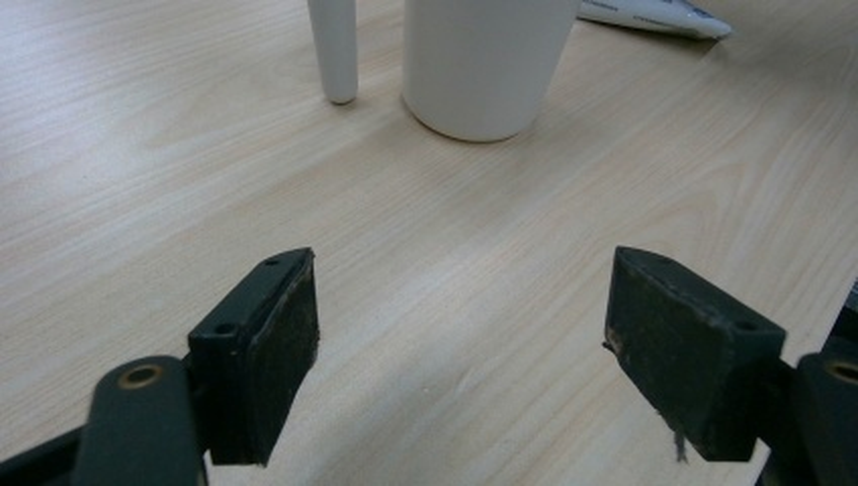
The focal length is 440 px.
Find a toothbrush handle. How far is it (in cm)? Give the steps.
Position in the image: (334, 86)
Opposite edges: (315, 51), (354, 50)
Span in pixels = sqrt((354 - 315)**2 + (51 - 50)**2) = 39 px
Actual span ~ 1.7 cm
Depth = focal length * actual span / span in pixels = 440 * 1.7 / 39 = 19.2 cm
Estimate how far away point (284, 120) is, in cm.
20.8
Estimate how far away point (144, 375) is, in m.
0.064
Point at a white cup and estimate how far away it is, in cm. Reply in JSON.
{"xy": [484, 45], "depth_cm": 17.0}
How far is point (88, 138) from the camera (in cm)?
18.9
